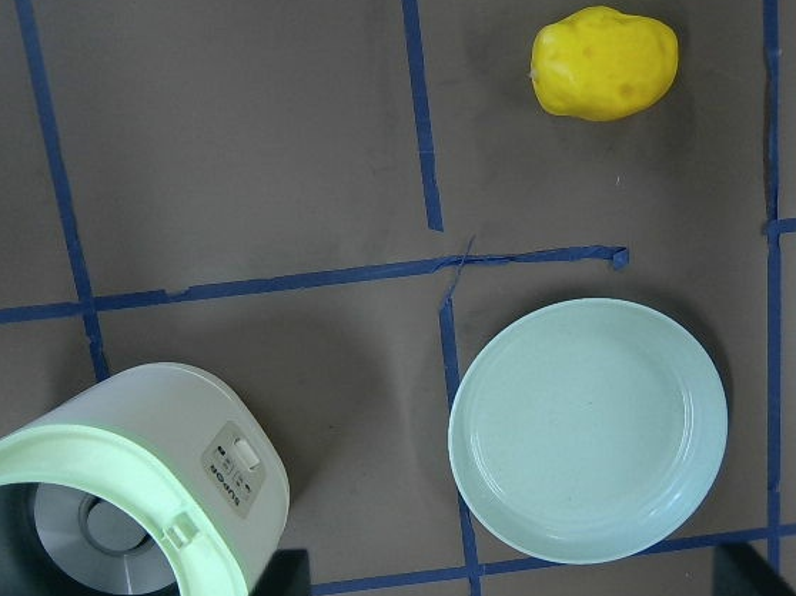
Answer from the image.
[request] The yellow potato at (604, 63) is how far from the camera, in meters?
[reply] 0.387 meters
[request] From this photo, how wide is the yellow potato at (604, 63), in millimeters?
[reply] 90 millimeters
